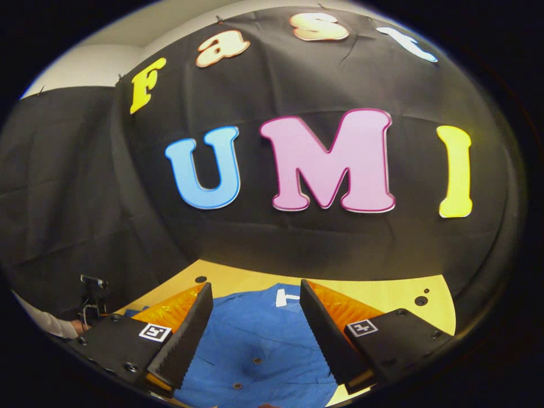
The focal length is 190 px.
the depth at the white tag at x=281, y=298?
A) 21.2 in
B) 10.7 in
A) 21.2 in
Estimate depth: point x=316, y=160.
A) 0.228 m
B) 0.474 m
B) 0.474 m
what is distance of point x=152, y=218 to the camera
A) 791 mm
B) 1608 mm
A) 791 mm
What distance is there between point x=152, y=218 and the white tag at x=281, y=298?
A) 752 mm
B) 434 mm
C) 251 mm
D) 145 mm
A) 752 mm
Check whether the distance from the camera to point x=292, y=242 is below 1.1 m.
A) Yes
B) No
A) Yes
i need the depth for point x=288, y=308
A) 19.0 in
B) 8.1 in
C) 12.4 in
A) 19.0 in
